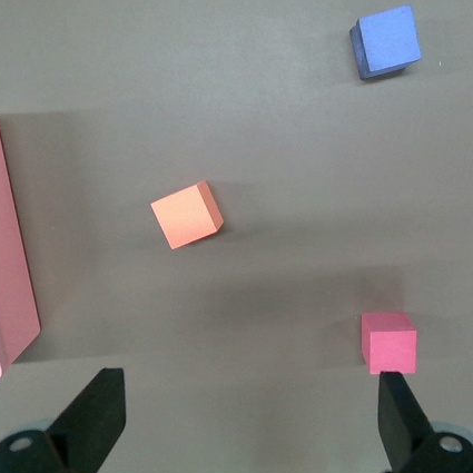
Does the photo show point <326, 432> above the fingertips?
No.
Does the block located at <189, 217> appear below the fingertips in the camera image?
No.
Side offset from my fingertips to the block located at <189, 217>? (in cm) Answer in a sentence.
Compared with the fingertips, the block located at <189, 217> sits off to the side by 10 cm to the left.
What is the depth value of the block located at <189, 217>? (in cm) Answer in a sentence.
The block located at <189, 217> is at a depth of 50 cm.
